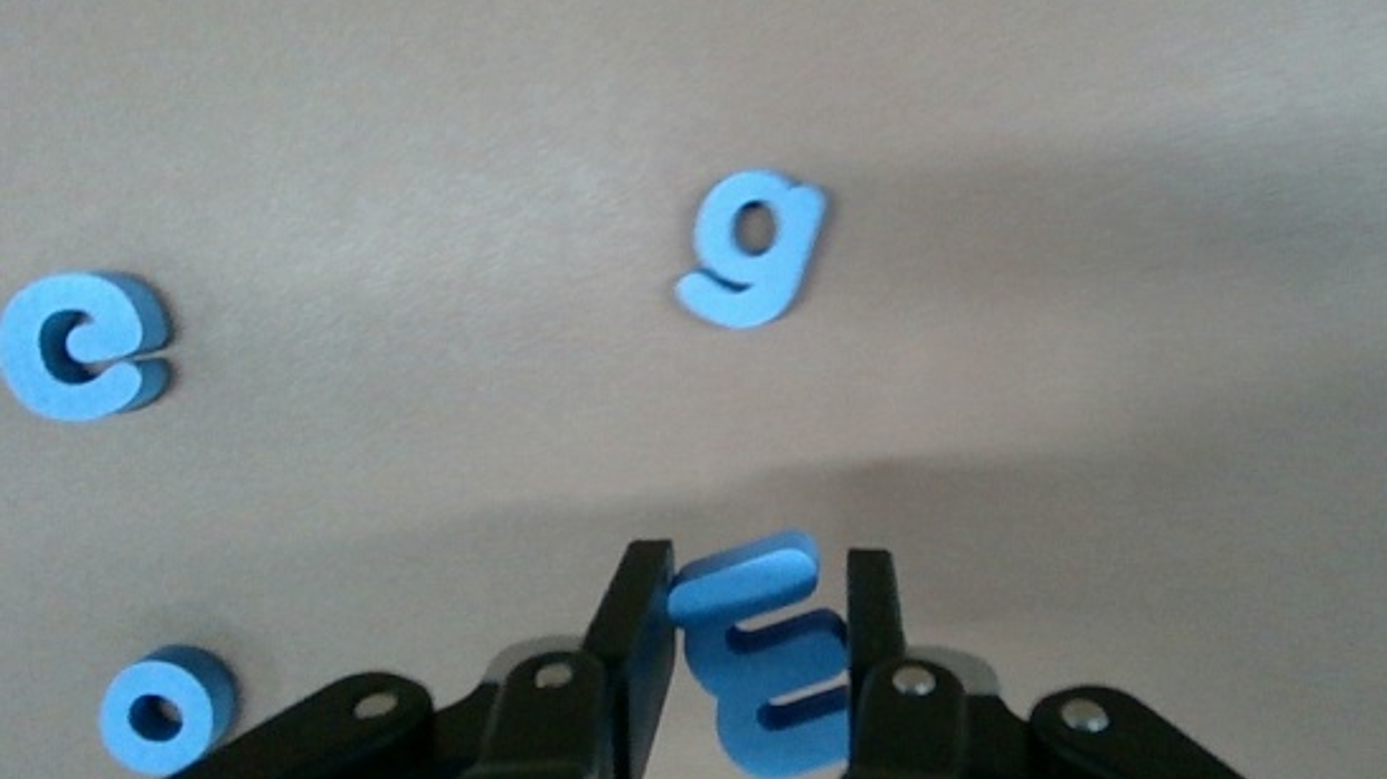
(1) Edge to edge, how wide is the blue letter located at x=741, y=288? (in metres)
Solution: About 0.024 m, judging by the image.
